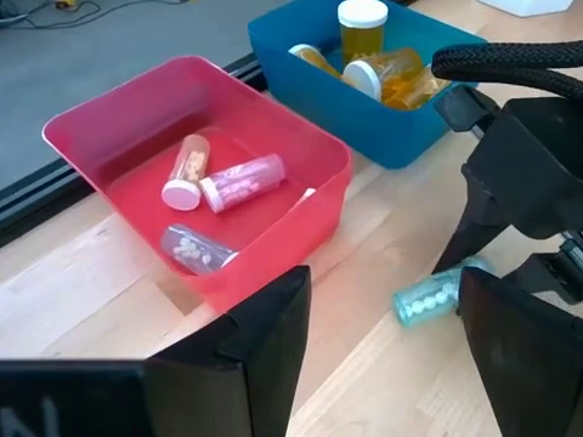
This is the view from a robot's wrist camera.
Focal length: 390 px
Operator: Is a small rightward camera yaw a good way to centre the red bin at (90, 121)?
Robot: No
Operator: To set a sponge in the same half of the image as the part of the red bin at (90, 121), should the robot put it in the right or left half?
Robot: Left
